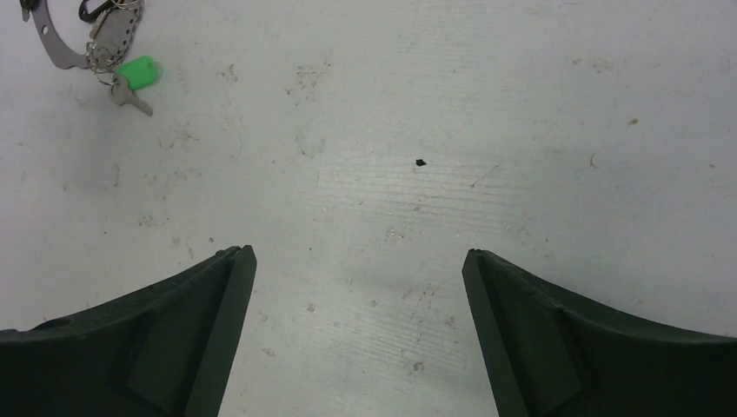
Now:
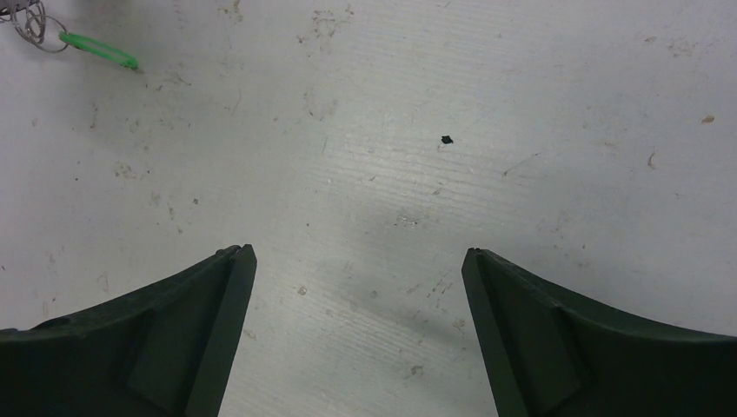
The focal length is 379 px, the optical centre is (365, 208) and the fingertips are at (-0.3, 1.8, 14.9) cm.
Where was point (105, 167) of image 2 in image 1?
[129, 218]
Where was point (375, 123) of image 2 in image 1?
[358, 155]
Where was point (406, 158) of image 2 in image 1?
[388, 182]
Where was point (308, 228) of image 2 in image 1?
[311, 252]
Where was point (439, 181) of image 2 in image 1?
[418, 198]
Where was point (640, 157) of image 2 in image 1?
[582, 159]
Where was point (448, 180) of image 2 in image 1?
[425, 196]
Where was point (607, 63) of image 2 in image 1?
[545, 84]
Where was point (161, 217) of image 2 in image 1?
[182, 257]
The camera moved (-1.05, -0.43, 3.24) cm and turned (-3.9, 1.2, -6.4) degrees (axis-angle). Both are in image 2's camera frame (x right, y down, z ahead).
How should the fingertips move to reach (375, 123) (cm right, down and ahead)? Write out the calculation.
Same point in image 1: (358, 155)
Lens distortion: small
Without the rotation = (358, 155) rotated by (3.9, -1.2, 6.4) degrees = (357, 128)
Parallax in x = 357 - 375 = -18 px
Pixels from centre = 357 - 365 = -8 px
Depth = (focal length * move right - pixels from centre * move ahead) / parallax = (379 * (-1.05) - (-8) * 3.24) / (-18) = (-397.95 - (-25.92)) / (-18) = -372.03 / (-18) = 20.7 cm
Right of the camera = (x - centre x) * depth / focal length = (375 - 365) * 20.7 / 379 = 0.5 cm
Down from the camera = (y - centre y) * depth / focal length = (123 - 208) * 20.7 / 379 = -4.6 cm
From the fingertips = (right, down, depth) - fingertips = (0.5, -4.6, 20.7) - (-0.3, 1.8, 14.9) = (0.8, -6.4, 5.8) cm
Between the fingers? no
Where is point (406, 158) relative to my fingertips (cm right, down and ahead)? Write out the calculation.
Same point in image 1: (388, 182)
Lens distortion: small
Without the rotation = (388, 182) rotated by (3.9, -1.2, 6.4) degrees = (384, 158)
Parallax in x = 384 - 406 = -22 px
Pixels from centre = 384 - 365 = 19 px
Depth = (focal length * move right - pixels from centre * move ahead) / parallax = (379 * (-1.05) - 19 * 3.24) / (-22) = (-397.95 - 61.56) / (-22) = -459.51 / (-22) = 20.9 cm
Right of the camera = (x - centre x) * depth / focal length = (406 - 365) * 20.9 / 379 = 2.3 cm
Down from the camera = (y - centre y) * depth / focal length = (158 - 208) * 20.9 / 379 = -2.8 cm
From the fingertips = (right, down, depth) - fingertips = (2.3, -2.8, 20.9) - (-0.3, 1.8, 14.9) = (2.6, -4.6, 6.0) cm
Between the fingers? no
